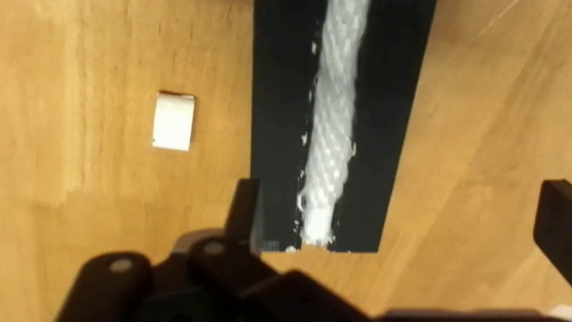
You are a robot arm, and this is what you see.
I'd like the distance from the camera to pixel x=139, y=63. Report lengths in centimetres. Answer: 27.0
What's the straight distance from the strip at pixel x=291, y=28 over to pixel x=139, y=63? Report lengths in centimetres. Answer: 10.8
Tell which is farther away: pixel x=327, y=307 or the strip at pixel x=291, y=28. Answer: strip at pixel x=291, y=28
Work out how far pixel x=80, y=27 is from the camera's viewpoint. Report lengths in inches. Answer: 10.2
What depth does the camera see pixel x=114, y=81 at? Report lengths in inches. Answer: 10.9
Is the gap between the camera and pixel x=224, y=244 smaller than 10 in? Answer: Yes.
